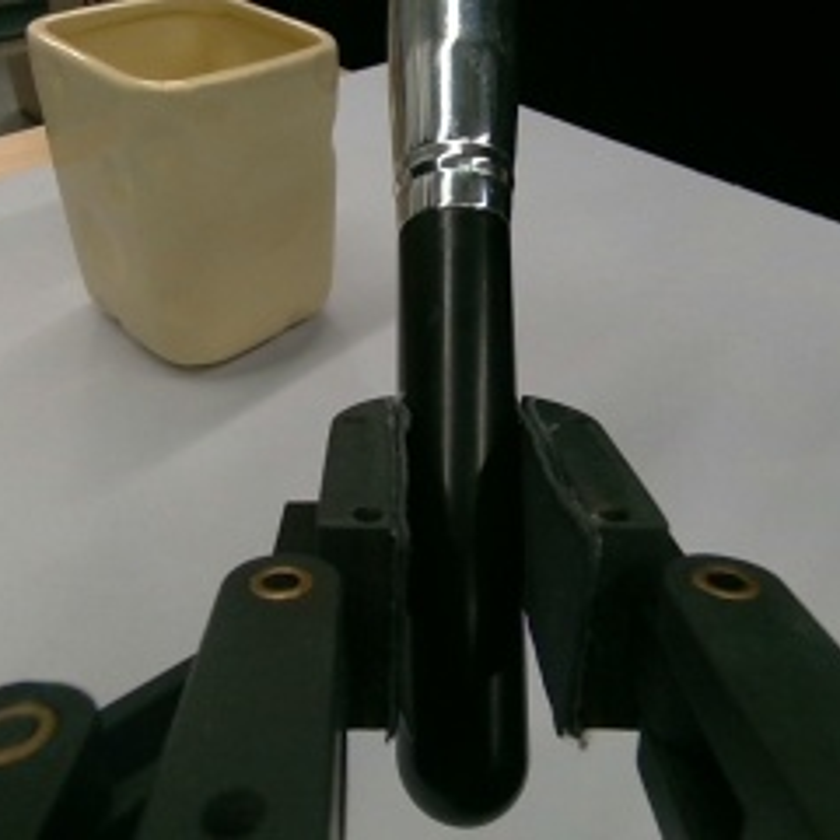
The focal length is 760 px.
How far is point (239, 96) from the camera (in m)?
0.229
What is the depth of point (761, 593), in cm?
6.5
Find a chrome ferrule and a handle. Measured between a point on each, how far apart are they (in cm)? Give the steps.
Chrome ferrule: at (449, 106), depth ≈ 9.4 cm
Handle: at (456, 526), depth ≈ 8.6 cm
Offset in the image plane ≈ 5.1 cm
Depth offset = 9.4 - 8.6 = 0.8 cm
Distance = sqrt(offset in the image plane^2 + depth offset^2) = sqrt(5.1^2 + 0.8^2) = 5.2 cm
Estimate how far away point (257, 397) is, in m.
0.286
